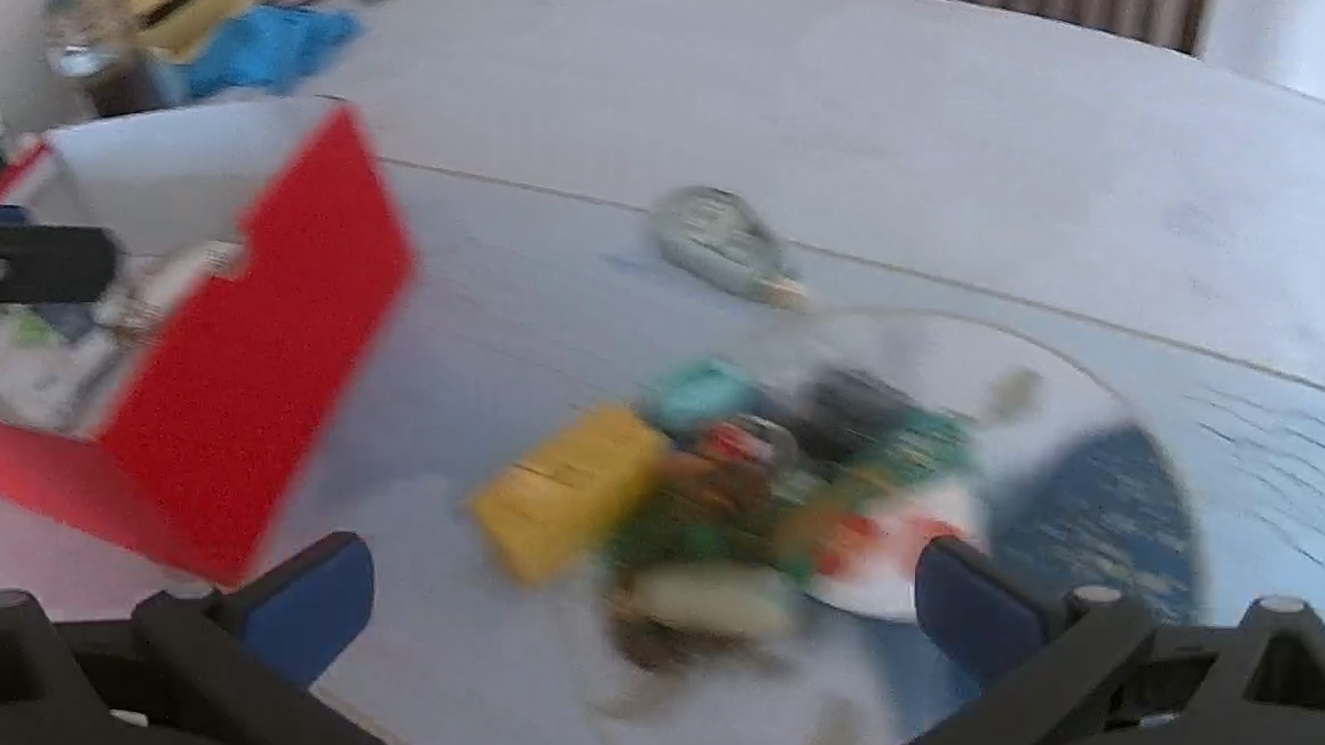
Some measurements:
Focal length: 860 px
- the yellow box seen at x=569, y=486 width (real): 42 millimeters
- the yellow box seen at x=569, y=486 max extent: 74 millimeters
- camera proximity the round plate vs the yellow box seen at x=569, y=486: the yellow box
- depth at the red-and-white cardboard box seen at x=254, y=365: 326 millimeters
